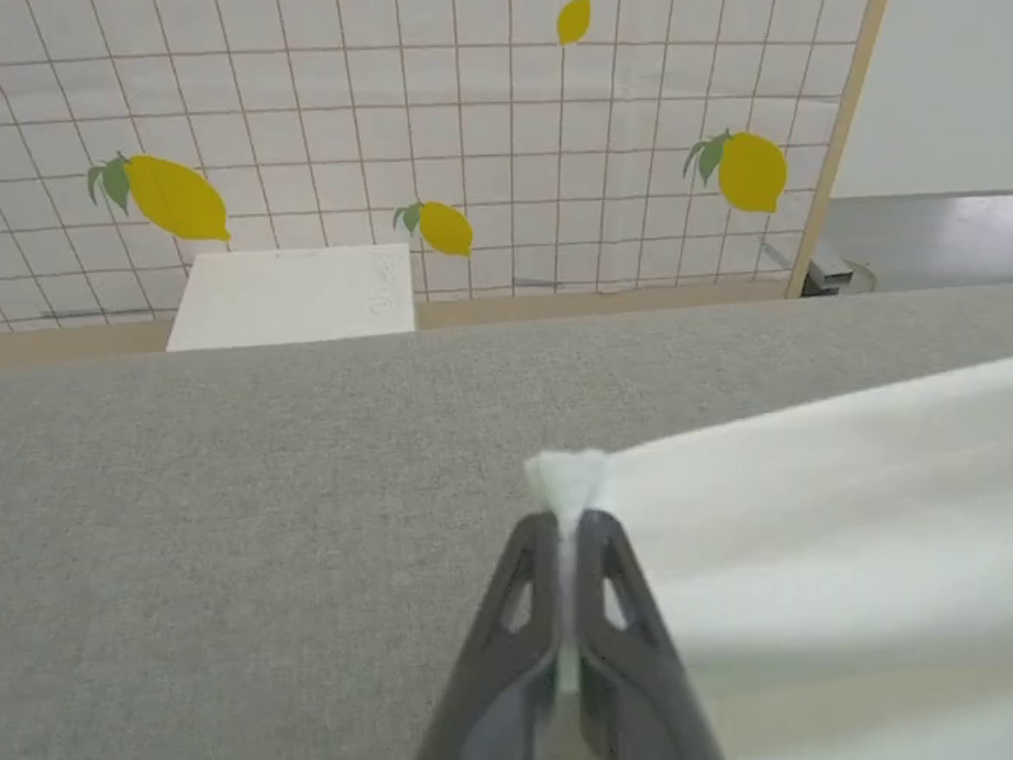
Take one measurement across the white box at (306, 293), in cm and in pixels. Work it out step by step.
True span ≈ 22.5 cm
Endpoints: (181, 302), (411, 287)
Span in pixels = √((411 - 181)² + (302 - 287)²) = 230 px
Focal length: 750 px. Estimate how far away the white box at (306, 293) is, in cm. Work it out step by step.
Distance from the camera = focal length · true span / span in pixels = 750 · 22.5 / 230 = 73.4 cm
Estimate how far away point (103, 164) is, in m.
0.703
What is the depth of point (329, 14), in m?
0.644
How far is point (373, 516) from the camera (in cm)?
24.9
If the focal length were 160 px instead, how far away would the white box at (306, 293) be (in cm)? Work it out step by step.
Distance from the camera = focal length · true span / span in pixels = 160 · 22.5 / 230 = 15.7 cm
